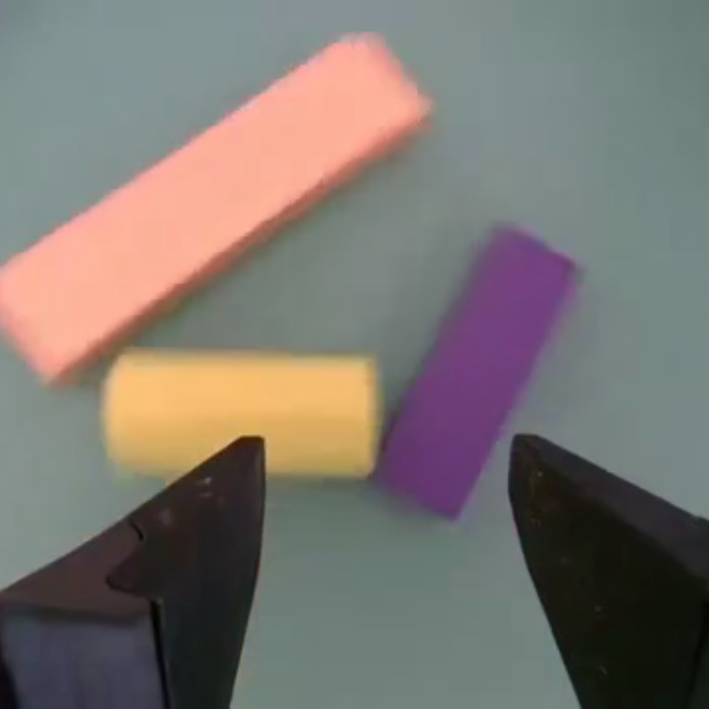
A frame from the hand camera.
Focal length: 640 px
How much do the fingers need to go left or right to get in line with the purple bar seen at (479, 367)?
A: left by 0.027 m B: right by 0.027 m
B: right by 0.027 m
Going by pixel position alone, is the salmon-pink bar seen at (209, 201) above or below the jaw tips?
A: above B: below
A: above
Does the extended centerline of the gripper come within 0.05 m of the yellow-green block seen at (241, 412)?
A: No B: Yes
B: Yes
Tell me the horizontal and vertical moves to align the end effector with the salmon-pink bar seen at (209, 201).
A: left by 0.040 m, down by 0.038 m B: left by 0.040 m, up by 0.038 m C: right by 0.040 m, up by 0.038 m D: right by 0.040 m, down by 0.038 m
B: left by 0.040 m, up by 0.038 m
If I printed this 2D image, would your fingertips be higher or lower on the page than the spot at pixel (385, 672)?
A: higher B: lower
A: higher
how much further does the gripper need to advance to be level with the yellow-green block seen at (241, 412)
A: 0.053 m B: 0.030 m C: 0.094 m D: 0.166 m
B: 0.030 m
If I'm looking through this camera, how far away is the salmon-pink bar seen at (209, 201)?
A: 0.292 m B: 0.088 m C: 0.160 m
C: 0.160 m
